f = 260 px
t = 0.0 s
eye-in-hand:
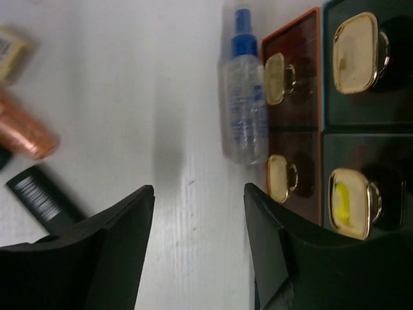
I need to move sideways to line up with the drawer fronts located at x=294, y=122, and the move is 7 centimetres right.
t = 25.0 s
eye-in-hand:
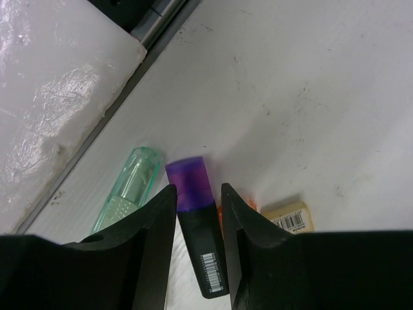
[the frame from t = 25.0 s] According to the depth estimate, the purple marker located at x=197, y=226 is 17 centimetres from the camera.
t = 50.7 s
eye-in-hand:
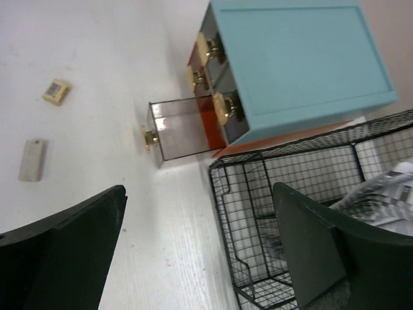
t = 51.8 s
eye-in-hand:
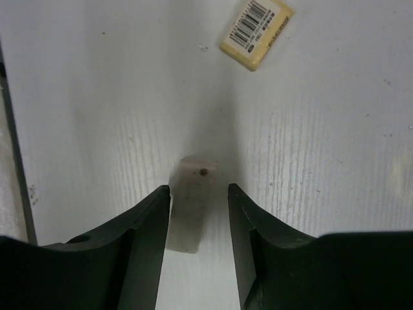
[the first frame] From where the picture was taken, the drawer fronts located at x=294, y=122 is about 20 centimetres away.
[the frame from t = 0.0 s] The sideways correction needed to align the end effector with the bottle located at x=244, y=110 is 4 centimetres right.
